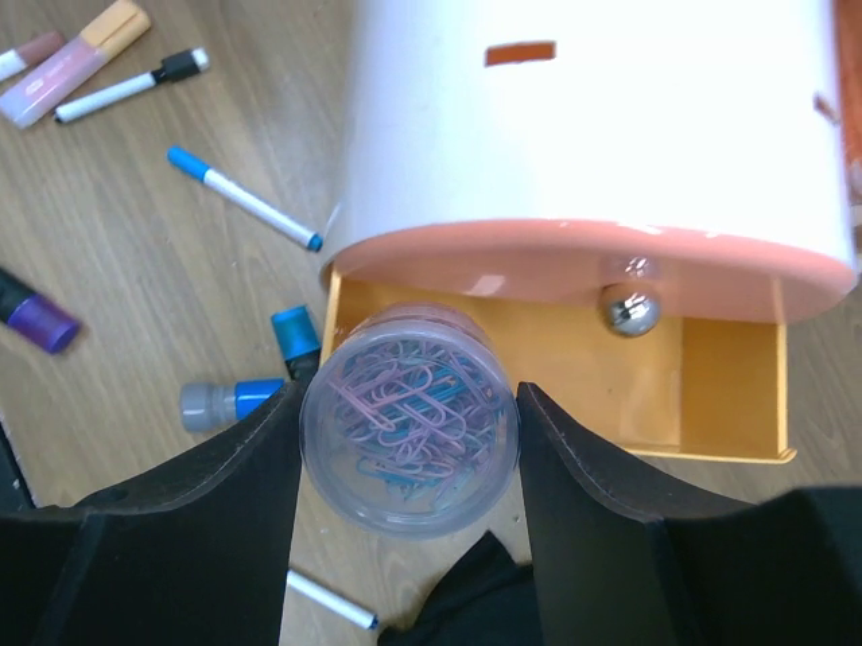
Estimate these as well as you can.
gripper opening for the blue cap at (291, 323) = 0.025 metres.
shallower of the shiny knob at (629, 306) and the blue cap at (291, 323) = The shiny knob.
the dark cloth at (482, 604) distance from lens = 0.358 metres.
